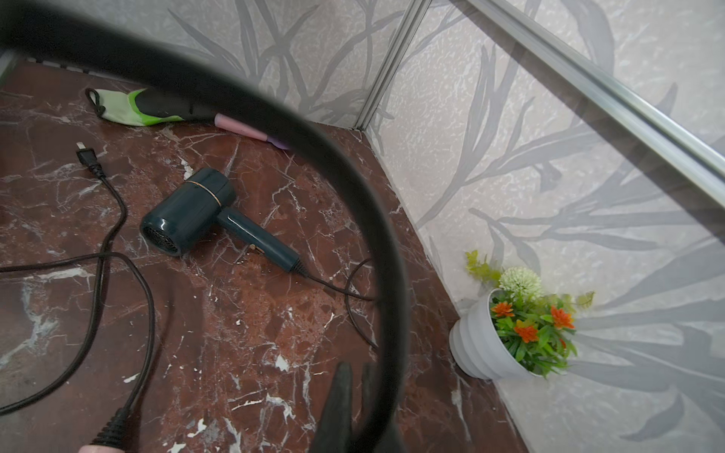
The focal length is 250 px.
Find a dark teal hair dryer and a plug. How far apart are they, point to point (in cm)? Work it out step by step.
Dark teal hair dryer: at (177, 222), depth ≈ 32.7 cm
Plug: at (87, 154), depth ≈ 35.9 cm
Offset in the image plane ≈ 17.6 cm
Depth offset = 35.9 − 32.7 = 3.2 cm
Distance = √(offset in the image plane² + depth offset²) = √(17.6² + 3.2²) = 17.9 cm
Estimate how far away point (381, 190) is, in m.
0.663
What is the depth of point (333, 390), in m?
0.078
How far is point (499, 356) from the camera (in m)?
0.376
